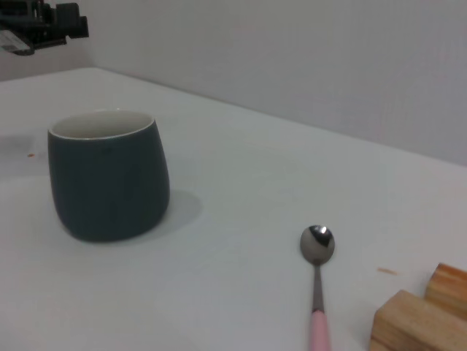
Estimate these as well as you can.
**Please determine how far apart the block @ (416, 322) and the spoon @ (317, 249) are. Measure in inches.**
3.9

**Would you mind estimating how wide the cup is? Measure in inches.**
3.5

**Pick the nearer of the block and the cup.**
block

